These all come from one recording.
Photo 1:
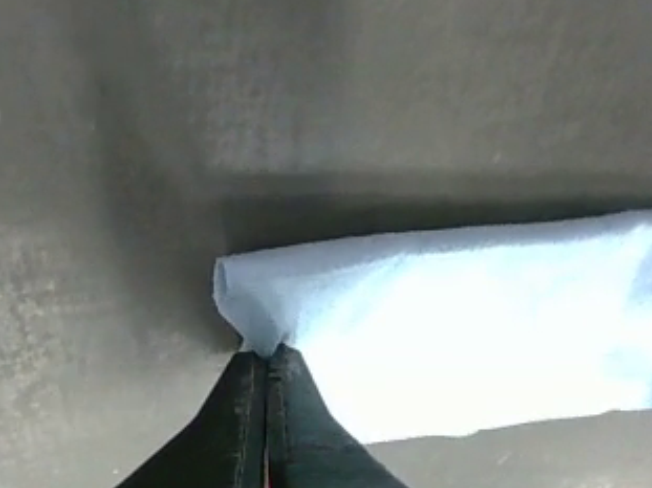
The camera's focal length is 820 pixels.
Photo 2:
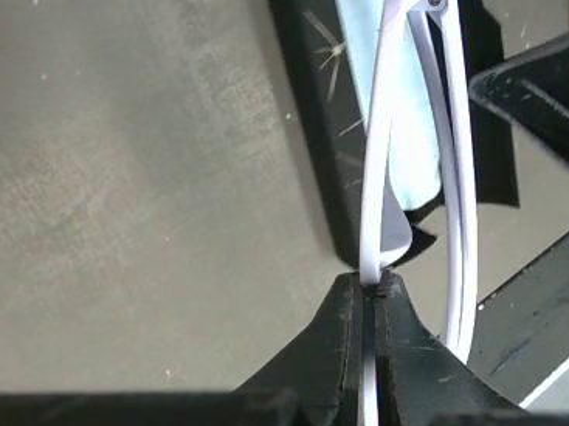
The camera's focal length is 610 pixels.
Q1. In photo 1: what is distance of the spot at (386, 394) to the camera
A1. Approximately 17.7 cm.

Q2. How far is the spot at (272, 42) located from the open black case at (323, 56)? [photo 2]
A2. Approximately 2.7 cm.

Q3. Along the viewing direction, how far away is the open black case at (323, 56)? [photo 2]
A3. Approximately 29.8 cm.

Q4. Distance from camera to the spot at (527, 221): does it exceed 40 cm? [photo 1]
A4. Nope.

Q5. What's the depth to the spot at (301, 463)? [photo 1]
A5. Approximately 9.1 cm.

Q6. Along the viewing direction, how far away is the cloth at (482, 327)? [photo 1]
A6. Approximately 17.2 cm.

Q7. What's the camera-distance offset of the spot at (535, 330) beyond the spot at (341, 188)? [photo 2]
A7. Approximately 12.8 cm.

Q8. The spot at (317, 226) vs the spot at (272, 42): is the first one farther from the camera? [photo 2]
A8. Yep.

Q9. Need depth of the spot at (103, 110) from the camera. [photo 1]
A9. Approximately 10.7 cm.

